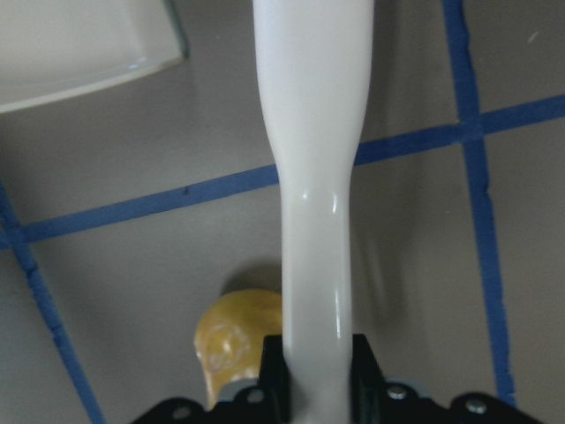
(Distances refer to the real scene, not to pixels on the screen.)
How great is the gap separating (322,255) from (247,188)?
86 millimetres

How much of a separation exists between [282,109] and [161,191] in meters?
0.106

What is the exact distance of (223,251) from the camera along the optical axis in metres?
0.220

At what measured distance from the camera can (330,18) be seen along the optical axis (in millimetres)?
129

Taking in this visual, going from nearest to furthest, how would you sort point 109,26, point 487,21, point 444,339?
point 487,21 < point 109,26 < point 444,339

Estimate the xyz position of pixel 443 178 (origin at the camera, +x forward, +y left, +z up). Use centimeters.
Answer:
(19.3, -7.5, 1.6)

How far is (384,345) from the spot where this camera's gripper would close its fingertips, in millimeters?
77

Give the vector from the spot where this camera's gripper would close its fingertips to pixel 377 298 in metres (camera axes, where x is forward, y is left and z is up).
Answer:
(0.055, -0.037, 0.013)

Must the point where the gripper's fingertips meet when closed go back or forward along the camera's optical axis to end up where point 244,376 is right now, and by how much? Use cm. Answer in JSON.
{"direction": "forward", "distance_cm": 2.9}

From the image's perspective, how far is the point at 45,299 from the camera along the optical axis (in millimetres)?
246

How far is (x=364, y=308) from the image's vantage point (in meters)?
0.218

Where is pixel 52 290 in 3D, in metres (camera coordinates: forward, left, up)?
(0.244, 0.138, -0.046)

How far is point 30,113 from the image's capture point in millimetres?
213

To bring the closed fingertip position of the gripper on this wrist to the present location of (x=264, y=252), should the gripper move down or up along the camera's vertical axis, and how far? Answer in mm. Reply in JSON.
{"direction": "up", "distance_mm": 37}

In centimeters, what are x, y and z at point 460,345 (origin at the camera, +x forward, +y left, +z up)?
(21.7, -9.3, -7.0)

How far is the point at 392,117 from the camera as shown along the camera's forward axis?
188 millimetres

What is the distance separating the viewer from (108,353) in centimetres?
25.2

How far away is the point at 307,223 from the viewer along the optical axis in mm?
133

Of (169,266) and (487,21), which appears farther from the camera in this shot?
(169,266)

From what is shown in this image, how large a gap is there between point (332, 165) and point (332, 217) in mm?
17

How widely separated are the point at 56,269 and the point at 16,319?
5.0 centimetres

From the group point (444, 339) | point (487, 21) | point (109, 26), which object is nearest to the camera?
point (487, 21)

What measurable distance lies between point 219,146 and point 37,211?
11.4 centimetres

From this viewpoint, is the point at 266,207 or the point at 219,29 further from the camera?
the point at 266,207

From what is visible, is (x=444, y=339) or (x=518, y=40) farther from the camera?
(x=444, y=339)

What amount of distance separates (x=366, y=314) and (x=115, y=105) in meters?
0.168

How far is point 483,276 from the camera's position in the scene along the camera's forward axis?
0.204m
